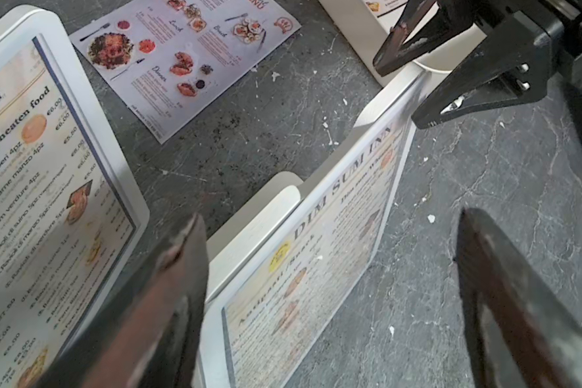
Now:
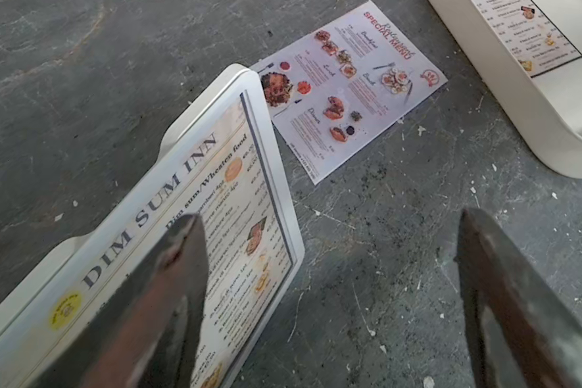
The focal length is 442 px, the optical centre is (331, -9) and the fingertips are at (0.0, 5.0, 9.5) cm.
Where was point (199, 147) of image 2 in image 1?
out of view
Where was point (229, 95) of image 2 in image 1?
[14, 39]
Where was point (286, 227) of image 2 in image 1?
[120, 189]
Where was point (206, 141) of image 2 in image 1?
out of view
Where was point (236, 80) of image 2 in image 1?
[25, 22]
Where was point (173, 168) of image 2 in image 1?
out of view
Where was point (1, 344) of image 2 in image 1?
out of view
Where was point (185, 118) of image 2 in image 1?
out of view
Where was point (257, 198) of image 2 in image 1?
[76, 160]
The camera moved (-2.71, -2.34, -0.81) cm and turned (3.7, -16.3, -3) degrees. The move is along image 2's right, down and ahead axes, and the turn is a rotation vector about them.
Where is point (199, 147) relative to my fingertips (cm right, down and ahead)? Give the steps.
Same point in image 1: out of view, so can't triangulate
Depth: about 22.5 cm
Right of the camera: about -6.7 cm
Down from the camera: about 7.4 cm
From the fingertips = (right, down, depth) - fingertips = (-6.7, 7.4, 22.5) - (0.0, 5.0, 9.5) = (-6.7, 2.4, 13.0) cm
Is that point where the fingertips would close? no
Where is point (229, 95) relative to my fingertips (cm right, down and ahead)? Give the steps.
Same point in image 1: (14, 39)
Lens distortion: small
With the camera's turn undone = (14, 39) rotated by (-3.7, 16.3, 3) degrees = (172, 48)
Parallax in x = 172 - 229 = -57 px
Pixels from centre = 172 - 331 = -159 px
Depth = (focal length * move right - pixels from centre * move ahead) / parallax = (442 * (-2.71) - (-159) * (-0.81)) / (-57) = (-1197.82 - 128.79) / (-57) = -1326.61 / (-57) = 23.3 cm
Right of the camera: about -5.4 cm
Down from the camera: about 5.1 cm
From the fingertips = (right, down, depth) - fingertips = (-5.4, 5.1, 23.3) - (0.0, 5.0, 9.5) = (-5.4, 0.1, 13.8) cm
Is that point where the fingertips would close? no
